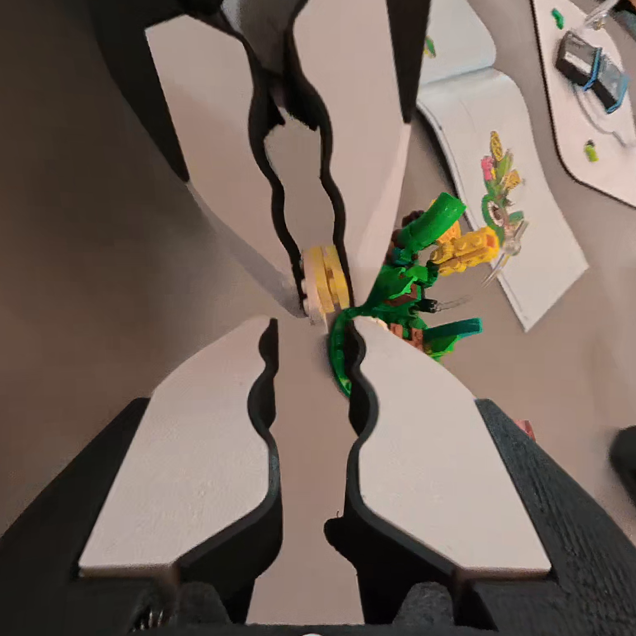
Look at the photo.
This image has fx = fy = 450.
[INFO] depth at the green flower model at [411, 285]: 24 centimeters.
[INFO] distance from camera to point [94, 605]: 6 centimeters.
[INFO] point [331, 220] observed depth: 26 centimeters.
[INFO] distance to point [218, 130] minus distance to point [406, 566]: 7 centimeters.
[INFO] point [604, 417] distance from lens: 36 centimeters.
[INFO] closest between point [22, 582] and point [229, 433]: Point [22, 582].
